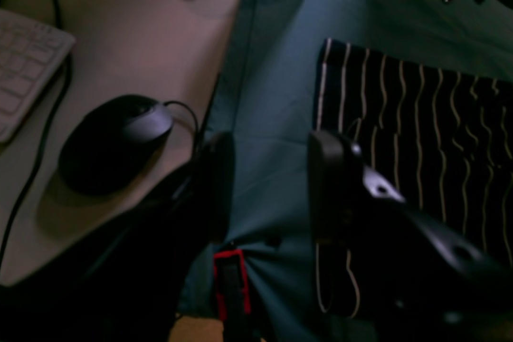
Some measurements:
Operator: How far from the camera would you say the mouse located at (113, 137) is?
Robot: 21.8 cm
